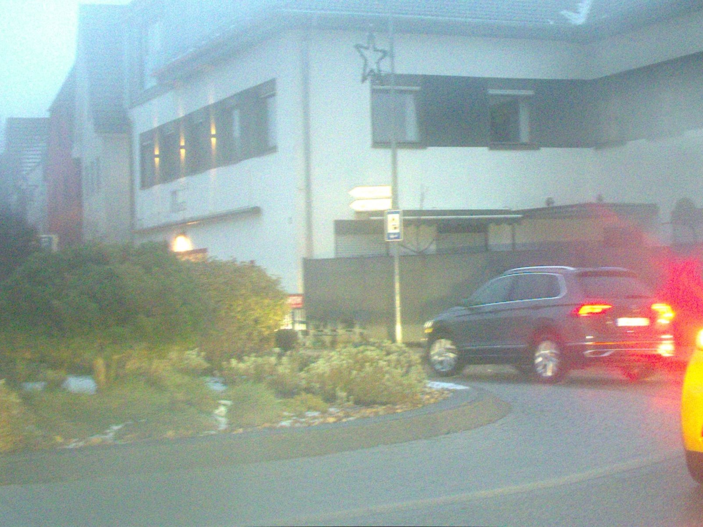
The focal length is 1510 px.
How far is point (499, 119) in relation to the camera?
118 feet

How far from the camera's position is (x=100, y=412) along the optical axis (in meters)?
10.8

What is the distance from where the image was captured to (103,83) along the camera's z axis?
57.8m

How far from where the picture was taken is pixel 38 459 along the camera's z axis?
9812mm

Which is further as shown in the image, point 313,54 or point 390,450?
point 313,54

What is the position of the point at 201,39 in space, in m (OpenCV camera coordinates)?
(-4.34, -6.44, 43.54)

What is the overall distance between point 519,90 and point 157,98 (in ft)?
45.1

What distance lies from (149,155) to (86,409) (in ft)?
122

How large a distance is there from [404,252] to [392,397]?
59.6 feet

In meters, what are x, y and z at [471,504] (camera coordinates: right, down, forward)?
(0.70, 1.41, 8.86)

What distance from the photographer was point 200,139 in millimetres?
42220

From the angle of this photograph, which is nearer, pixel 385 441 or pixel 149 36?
pixel 385 441

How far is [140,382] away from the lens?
11659mm

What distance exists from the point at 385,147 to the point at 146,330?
79.1 ft

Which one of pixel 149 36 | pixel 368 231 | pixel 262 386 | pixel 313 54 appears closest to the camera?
pixel 262 386

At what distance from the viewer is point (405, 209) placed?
31.7 m

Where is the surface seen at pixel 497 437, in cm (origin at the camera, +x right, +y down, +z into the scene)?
(117, 138, 1203)

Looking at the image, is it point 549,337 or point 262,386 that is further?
point 549,337

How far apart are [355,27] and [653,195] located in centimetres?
797

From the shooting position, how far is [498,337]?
22338 mm

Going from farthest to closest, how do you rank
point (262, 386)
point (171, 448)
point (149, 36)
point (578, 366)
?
point (149, 36)
point (578, 366)
point (262, 386)
point (171, 448)

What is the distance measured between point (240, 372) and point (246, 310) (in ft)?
15.6

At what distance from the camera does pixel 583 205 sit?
3698cm
